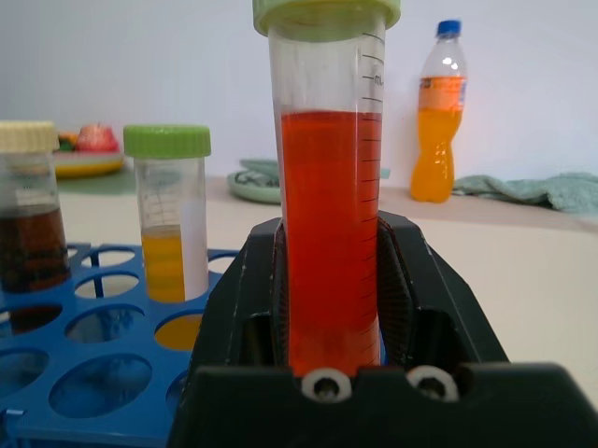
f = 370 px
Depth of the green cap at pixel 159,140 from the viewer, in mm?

142 millimeters

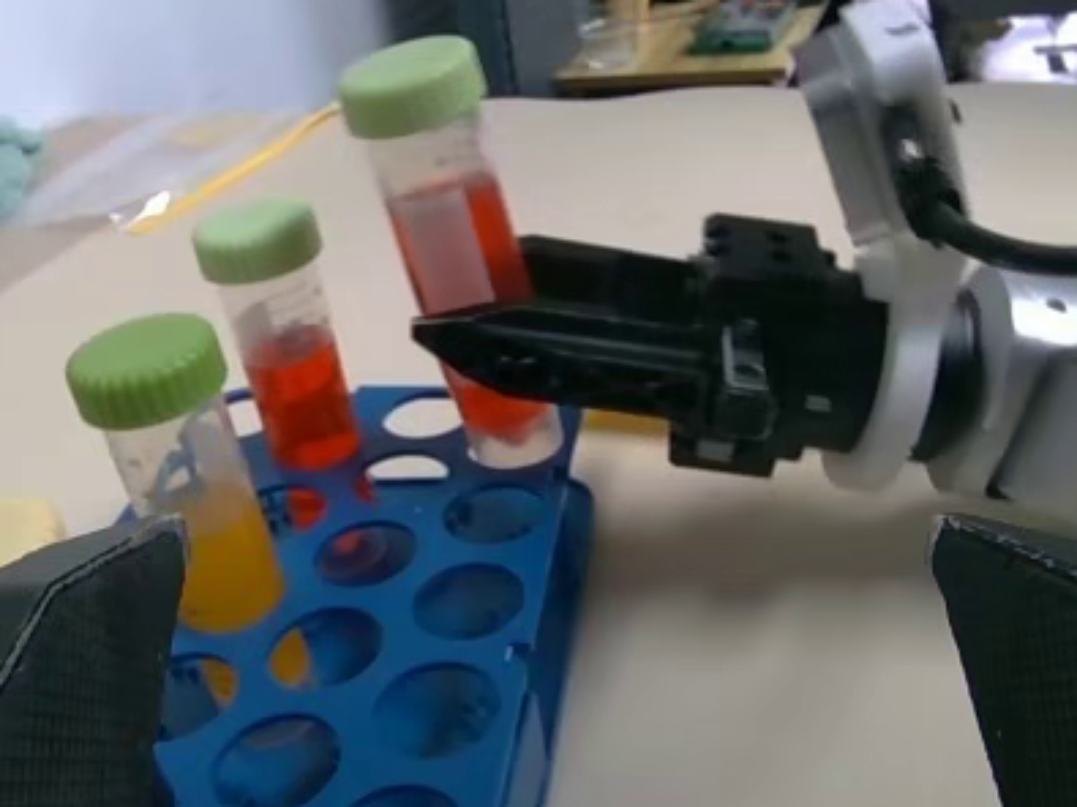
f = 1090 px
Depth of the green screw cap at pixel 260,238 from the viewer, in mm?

287 millimeters

